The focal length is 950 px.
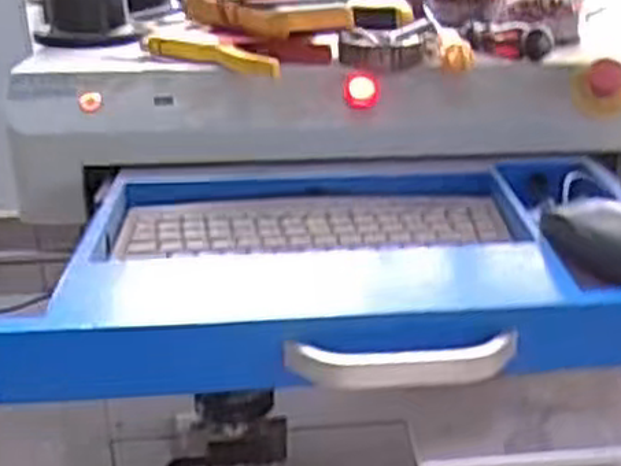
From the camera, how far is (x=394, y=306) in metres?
0.609

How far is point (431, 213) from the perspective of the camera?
761 millimetres

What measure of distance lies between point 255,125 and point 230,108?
2.5cm

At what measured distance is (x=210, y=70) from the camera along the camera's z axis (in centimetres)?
84.4

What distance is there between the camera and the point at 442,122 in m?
0.832

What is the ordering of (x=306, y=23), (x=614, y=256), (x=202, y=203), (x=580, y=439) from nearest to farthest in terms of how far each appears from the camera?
(x=614, y=256), (x=202, y=203), (x=306, y=23), (x=580, y=439)

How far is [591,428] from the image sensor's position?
0.959m

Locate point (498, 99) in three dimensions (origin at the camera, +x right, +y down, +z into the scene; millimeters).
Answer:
(166, -118, 825)

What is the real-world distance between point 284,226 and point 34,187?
0.230 m

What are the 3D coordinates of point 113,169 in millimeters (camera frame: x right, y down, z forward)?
(-166, -54, 840)

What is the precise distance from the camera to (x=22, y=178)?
0.837 metres

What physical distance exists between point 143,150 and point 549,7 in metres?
0.422

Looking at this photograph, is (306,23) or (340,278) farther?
(306,23)

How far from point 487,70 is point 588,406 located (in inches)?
15.40

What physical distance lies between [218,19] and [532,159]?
322mm

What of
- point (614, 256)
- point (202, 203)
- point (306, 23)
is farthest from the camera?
point (306, 23)

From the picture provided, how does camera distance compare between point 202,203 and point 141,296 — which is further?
point 202,203

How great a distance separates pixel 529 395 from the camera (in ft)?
3.344

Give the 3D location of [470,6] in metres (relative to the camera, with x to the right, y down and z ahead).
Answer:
(0.177, -0.251, 1.035)

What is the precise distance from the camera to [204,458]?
768 mm

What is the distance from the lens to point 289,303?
0.604 metres

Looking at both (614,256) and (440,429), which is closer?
(614,256)

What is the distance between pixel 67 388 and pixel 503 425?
1.826ft
